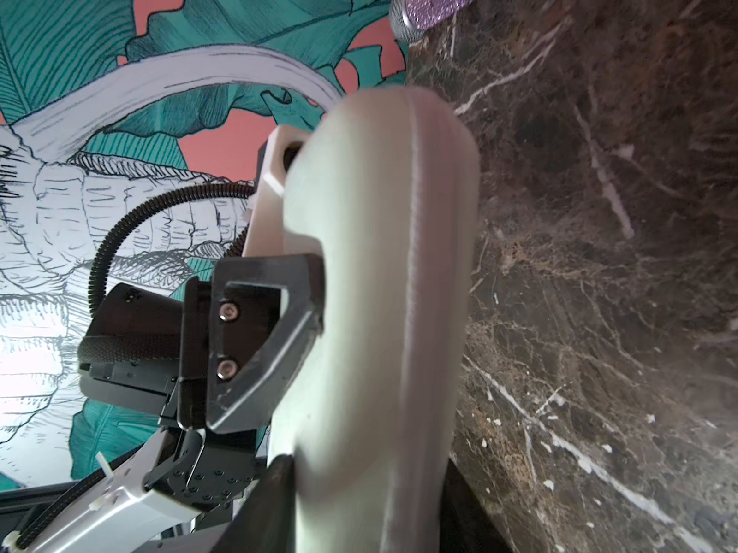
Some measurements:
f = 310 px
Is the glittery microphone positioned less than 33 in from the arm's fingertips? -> Yes
